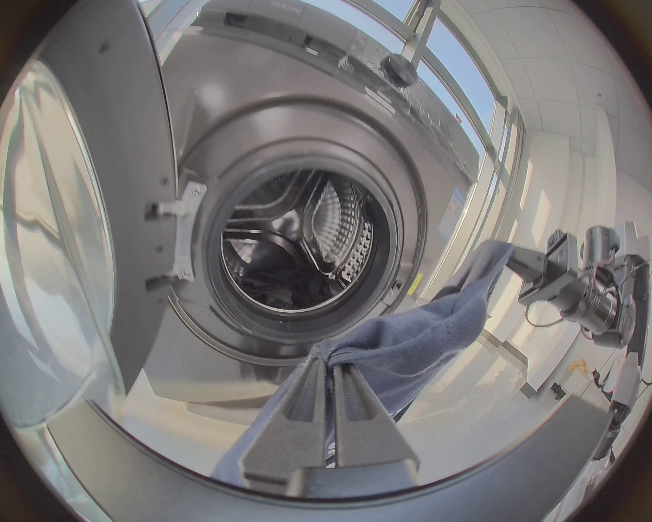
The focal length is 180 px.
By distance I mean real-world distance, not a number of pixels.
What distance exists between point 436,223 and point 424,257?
0.076 meters

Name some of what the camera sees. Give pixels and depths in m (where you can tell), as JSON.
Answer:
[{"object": "open washing machine", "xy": [272, 129], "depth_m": 0.175}, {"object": "blue shirt", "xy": [421, 333]}]

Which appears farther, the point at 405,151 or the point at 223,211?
the point at 405,151

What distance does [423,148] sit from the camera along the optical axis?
0.238 meters

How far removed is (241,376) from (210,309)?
0.187 m

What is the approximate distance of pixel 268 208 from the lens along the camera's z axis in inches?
18.33

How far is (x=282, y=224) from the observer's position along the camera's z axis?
498 mm

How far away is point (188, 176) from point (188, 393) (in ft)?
1.527

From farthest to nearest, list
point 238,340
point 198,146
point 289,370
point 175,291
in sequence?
point 289,370
point 238,340
point 175,291
point 198,146

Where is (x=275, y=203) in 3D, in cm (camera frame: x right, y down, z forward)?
(-14.2, -15.9, 46.5)

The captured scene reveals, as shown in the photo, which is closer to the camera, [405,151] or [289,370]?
[405,151]

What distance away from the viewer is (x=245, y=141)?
0.171 m

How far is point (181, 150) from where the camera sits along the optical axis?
0.476 ft

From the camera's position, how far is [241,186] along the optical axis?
0.613ft

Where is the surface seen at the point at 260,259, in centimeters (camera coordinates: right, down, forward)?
(-20.5, -0.4, 52.5)

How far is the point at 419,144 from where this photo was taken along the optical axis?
23.3cm

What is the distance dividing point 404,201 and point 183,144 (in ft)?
1.078

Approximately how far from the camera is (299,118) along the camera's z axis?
17.7 cm
